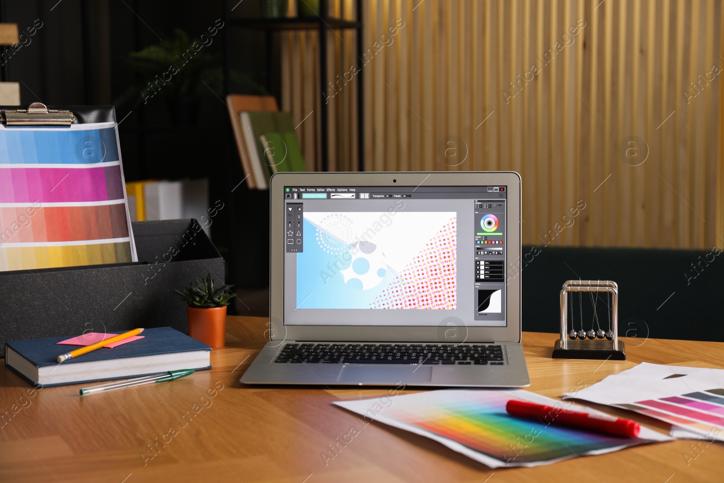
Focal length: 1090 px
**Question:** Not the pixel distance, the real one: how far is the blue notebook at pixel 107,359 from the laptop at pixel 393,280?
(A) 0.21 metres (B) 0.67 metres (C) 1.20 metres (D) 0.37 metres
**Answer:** (D) 0.37 metres

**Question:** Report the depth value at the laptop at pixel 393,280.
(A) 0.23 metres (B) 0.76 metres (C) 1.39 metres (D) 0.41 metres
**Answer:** (C) 1.39 metres

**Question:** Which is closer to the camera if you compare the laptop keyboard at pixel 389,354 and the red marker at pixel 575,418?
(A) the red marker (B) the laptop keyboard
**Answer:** (A) the red marker

